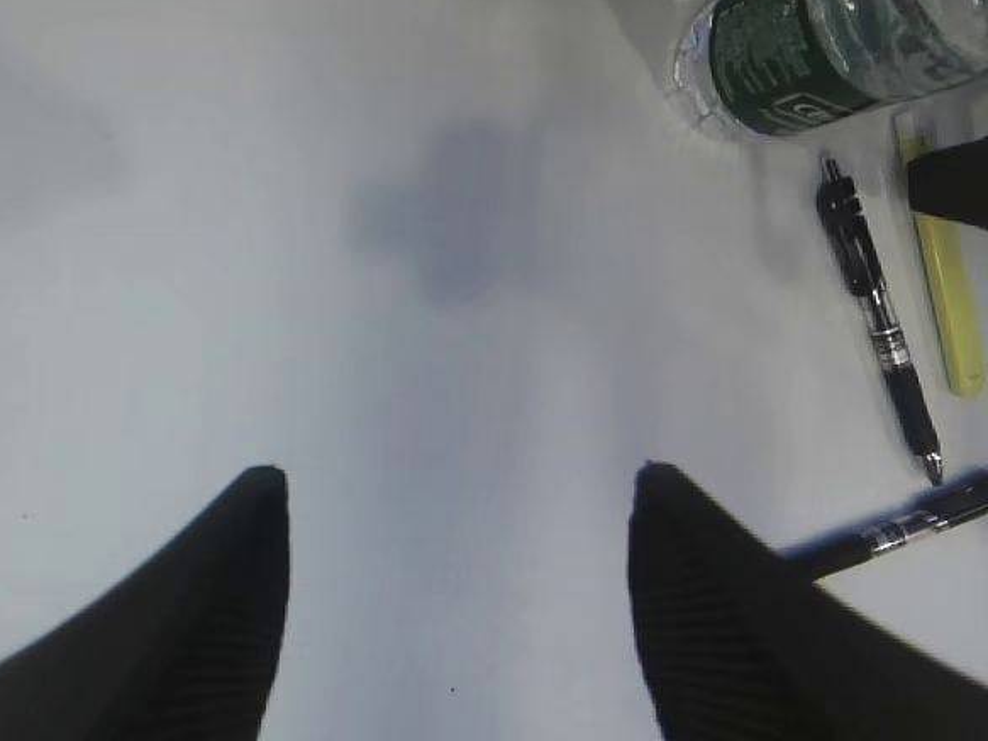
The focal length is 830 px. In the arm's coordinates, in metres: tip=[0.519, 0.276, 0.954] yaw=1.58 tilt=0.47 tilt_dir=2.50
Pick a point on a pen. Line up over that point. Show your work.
Pen: pixel (839, 206)
Where the gripper would land: (303, 399)
Offset right in the image ~ 0.216 m
Offset up in the image ~ 0.075 m
Image right, in the arm's axes = (cos(yaw), sin(yaw)) = (cos(1.58), sin(1.58)) = (-0.009, 1.000)
Image up, in the arm's axes = (-sin(yaw), cos(yaw)) = (-1.000, -0.009)
Move = offset right * image right + offset up * image up = 0.216 * (-0.009, 1.000) + 0.075 * (-1.000, -0.009) = (-0.077, 0.215) m
New position = tip + move = (0.519, 0.276) + (-0.077, 0.215) = (0.442, 0.491) m
Distance to move = sqrt((-0.077)**2 + 0.215**2) = 0.228 m
Lined up before moving (within 0.02 m)? 0.228 >= 0.02, so no
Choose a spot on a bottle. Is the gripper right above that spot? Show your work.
Bottle: pixel (870, 19)
Where the gripper would land: (303, 399)
Offset right in the image ~ 0.144 m
Offset up in the image ~ 0.114 m
Image right, in the arm's axes = (cos(yaw), sin(yaw)) = (cos(1.58), sin(1.58)) = (-0.009, 1.000)
Image up, in the arm's axes = (-sin(yaw), cos(yaw)) = (-1.000, -0.009)
Move = offset right * image right + offset up * image up = 0.144 * (-0.009, 1.000) + 0.114 * (-1.000, -0.009) = (-0.115, 0.143) m
New position = tip + move = (0.519, 0.276) + (-0.115, 0.143) = (0.404, 0.419) m
Distance to move = sqrt((-0.115)**2 + 0.143**2) = 0.184 m
Lined up (within 0.02 m)? 0.184 >= 0.02, so no
